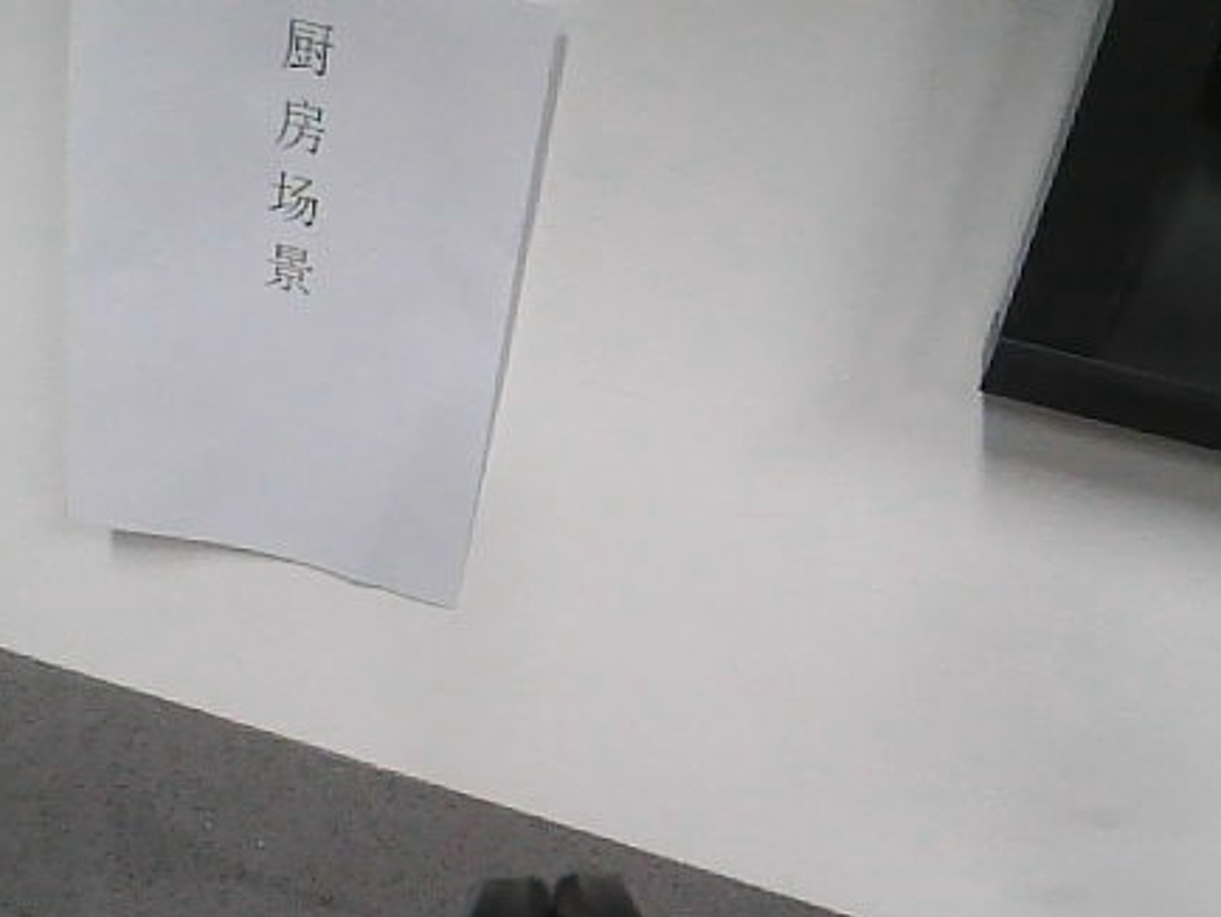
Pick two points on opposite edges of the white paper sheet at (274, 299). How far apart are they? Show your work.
Actual size ≈ 21.1 cm
Endpoints: (72, 298), (510, 302)
Apparent size = sqrt((510 - 72)^2 + (302 - 298)^2) = 438 px
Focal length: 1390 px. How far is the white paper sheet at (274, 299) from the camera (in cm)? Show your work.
Distance from the camera = focal length * actual size / apparent size = 1390 * 21.1 / 438 = 67.0 cm
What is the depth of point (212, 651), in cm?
77.7
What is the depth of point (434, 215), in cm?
61.9
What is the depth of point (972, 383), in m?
0.589
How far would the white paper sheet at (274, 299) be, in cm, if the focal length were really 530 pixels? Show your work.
Distance from the camera = focal length * actual size / apparent size = 530 * 21.1 / 438 = 25.5 cm
